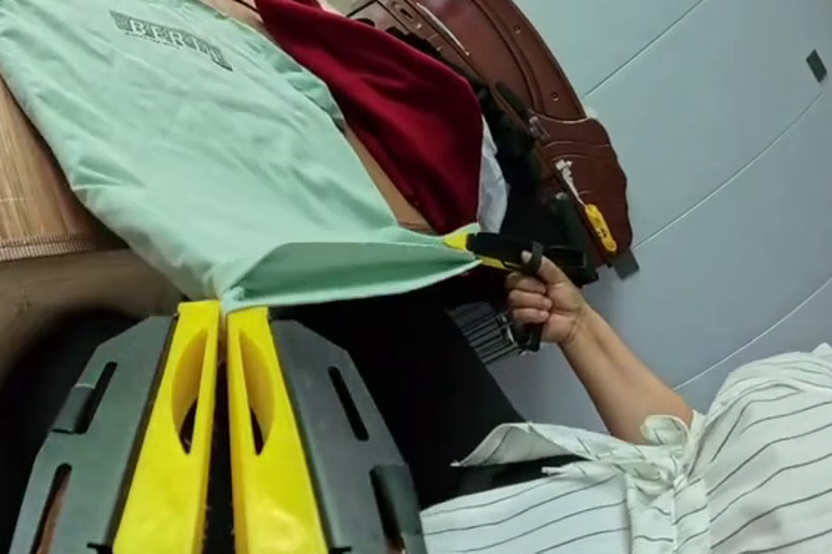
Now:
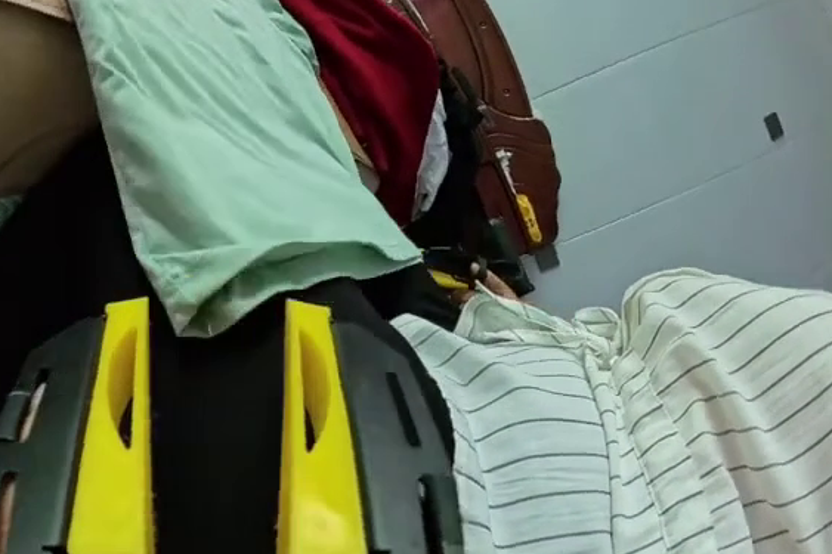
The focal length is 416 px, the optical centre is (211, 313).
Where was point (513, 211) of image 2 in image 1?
[583, 224]
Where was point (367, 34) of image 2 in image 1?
[400, 86]
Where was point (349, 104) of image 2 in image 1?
[395, 165]
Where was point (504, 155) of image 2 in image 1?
[565, 165]
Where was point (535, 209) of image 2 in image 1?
[605, 216]
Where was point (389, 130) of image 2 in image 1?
[439, 183]
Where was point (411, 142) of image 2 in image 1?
[464, 189]
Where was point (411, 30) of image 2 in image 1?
[444, 71]
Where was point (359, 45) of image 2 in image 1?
[394, 99]
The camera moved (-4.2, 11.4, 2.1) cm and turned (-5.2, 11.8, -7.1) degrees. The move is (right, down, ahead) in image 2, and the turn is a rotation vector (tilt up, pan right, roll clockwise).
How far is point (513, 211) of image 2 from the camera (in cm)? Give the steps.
In image 1: (583, 224)
Lens distortion: too large to triangulate
Depth ≈ 136.0 cm
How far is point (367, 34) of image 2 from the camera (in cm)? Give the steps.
In image 1: (400, 86)
Lens distortion: too large to triangulate
Depth ≈ 81.1 cm
